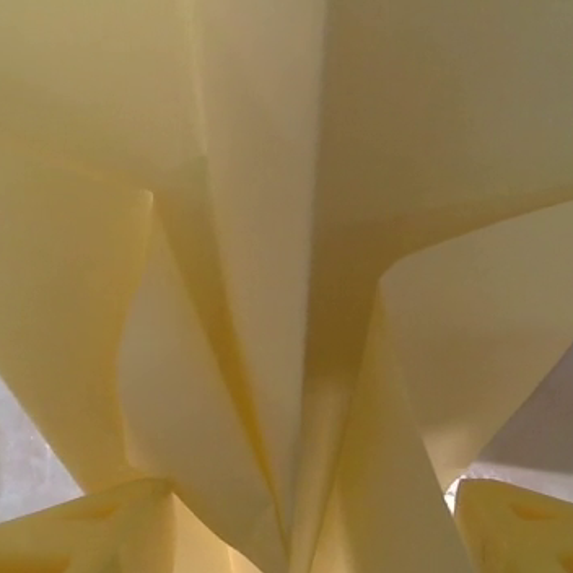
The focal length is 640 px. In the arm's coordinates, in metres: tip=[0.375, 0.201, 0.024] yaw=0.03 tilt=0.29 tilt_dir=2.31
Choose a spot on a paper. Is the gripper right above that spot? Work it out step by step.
Paper: pixel (178, 121)
Where the gripper would land: (326, 476)
Gap right in the image ≈ -0.024 m
Gap up in the image ≈ 0.055 m
Image right, in the arm's axes = (cos(yaw), sin(yaw)) = (cos(0.03), sin(0.03)) = (1.000, 0.030)
Image up, in the arm's axes = (-sin(yaw), cos(yaw)) = (-0.030, 1.000)
Move = gap right × image right + gap up × image up = -0.024 × (1.000, 0.030) + 0.055 × (-0.030, 1.000) = (-0.026, 0.054) m
New position = tip + move = (0.375, 0.201) + (-0.026, 0.054) = (0.349, 0.255) m
Distance to move = √((-0.026)² + 0.054²) = 0.060 m
Lined up (within 0.02 m)? 0.060 ≥ 0.02, so no
